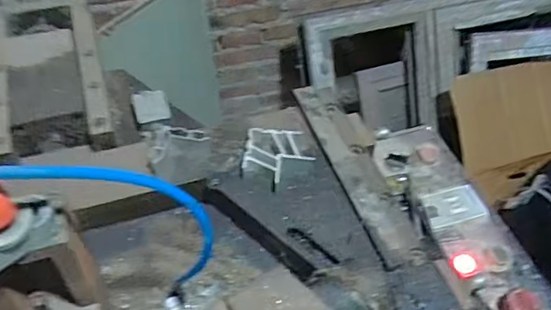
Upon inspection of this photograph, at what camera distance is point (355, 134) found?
0.693m

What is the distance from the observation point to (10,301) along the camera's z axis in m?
0.429

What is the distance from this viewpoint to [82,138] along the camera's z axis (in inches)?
27.08

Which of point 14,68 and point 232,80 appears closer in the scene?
point 14,68

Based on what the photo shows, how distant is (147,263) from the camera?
0.608 m

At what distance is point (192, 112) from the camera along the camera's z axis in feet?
5.107

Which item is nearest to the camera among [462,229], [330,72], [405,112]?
[462,229]

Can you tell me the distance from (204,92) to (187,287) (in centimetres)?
101.8

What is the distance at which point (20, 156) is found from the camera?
665 mm

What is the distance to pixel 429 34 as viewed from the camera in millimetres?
1381

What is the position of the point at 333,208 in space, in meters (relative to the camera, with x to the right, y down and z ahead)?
(0.066, 0.061, 0.610)

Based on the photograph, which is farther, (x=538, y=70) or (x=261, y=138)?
(x=538, y=70)

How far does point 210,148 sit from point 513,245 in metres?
0.408

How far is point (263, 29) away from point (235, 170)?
0.971 metres

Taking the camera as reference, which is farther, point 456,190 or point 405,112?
point 405,112

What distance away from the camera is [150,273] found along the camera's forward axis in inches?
23.73

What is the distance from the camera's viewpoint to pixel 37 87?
0.692m

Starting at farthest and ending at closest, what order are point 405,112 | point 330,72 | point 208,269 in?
point 405,112 → point 330,72 → point 208,269

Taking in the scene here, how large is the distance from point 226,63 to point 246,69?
6.5 cm

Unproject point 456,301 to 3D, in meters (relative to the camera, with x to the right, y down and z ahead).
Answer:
(0.184, 0.149, 0.546)

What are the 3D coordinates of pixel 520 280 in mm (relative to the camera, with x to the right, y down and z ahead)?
(301, 154, 660)

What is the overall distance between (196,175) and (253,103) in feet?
3.340

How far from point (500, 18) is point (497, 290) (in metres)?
0.960
